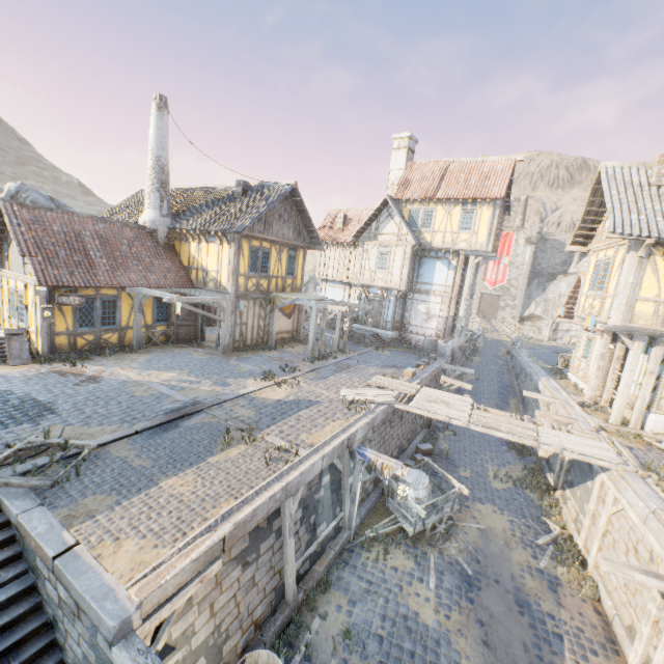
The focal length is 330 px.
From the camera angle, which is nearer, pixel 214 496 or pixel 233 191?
pixel 214 496

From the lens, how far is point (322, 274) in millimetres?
27734

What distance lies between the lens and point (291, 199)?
1806 centimetres

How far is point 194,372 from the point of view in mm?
13430

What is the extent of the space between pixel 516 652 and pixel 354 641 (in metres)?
3.73

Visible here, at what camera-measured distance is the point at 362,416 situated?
1114cm

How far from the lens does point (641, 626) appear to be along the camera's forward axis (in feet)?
24.3

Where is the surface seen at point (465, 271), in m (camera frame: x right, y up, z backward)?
(9.54, 4.34, -23.77)

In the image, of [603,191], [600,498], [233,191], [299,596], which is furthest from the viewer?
[233,191]

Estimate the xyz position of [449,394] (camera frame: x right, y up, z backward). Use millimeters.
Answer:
(4896, -2610, -13805)

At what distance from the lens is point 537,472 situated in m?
15.0

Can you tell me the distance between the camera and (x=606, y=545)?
9.55m

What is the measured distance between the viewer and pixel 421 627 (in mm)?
7871

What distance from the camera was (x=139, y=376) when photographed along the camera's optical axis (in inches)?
488

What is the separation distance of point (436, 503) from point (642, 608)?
16.5ft

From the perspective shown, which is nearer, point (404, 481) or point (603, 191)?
point (404, 481)

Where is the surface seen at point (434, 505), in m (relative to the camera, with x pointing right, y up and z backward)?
(3.35, -5.69, -10.88)

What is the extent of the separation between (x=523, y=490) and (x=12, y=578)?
15.9 metres

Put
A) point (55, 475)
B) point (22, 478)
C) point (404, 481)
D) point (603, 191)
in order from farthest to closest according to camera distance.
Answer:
1. point (603, 191)
2. point (404, 481)
3. point (55, 475)
4. point (22, 478)

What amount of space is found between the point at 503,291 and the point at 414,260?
35.7 metres

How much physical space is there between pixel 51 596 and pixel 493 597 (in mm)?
9910

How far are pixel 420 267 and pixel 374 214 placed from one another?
15.9ft
